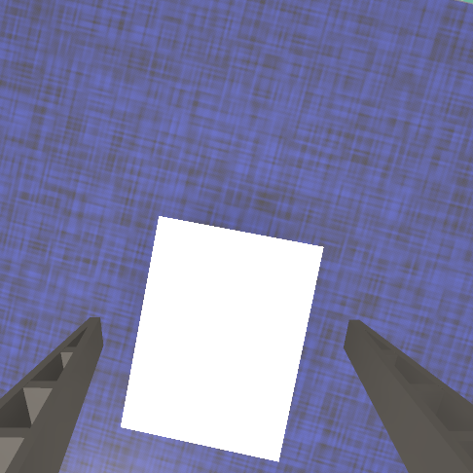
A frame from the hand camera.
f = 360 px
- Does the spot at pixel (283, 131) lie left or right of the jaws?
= right
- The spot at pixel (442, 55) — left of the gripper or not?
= No
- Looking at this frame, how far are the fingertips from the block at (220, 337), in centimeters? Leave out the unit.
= 0.6
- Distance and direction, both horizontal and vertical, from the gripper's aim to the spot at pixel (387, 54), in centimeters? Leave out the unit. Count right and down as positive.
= 8.2, -9.8
